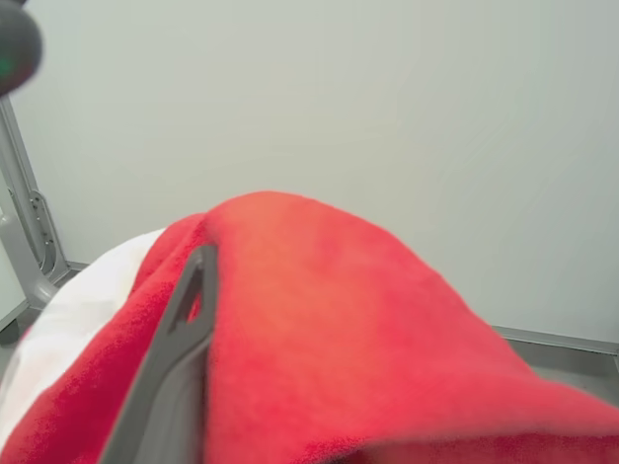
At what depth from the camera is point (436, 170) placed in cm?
63.1

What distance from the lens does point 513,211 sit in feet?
2.088

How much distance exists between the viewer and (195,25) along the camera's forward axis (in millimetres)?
595

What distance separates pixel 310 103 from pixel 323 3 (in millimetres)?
116

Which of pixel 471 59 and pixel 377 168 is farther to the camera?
pixel 377 168

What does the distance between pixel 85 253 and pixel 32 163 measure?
0.625 ft

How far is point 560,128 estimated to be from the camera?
578mm

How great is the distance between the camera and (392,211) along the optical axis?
671 millimetres

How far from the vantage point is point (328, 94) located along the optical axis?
2.000 feet

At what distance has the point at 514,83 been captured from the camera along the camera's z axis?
56.4 cm

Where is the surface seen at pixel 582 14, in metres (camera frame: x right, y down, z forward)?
(0.263, -0.213, 0.520)

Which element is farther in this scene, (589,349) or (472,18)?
(589,349)

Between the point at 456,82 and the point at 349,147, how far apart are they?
140mm

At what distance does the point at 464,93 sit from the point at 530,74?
64 millimetres

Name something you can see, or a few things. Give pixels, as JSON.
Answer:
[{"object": "fabric", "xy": [365, 342]}]

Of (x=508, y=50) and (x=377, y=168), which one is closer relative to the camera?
(x=508, y=50)

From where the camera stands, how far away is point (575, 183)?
0.605 meters

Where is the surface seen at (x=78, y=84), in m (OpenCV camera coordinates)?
(-0.340, -0.222, 0.670)
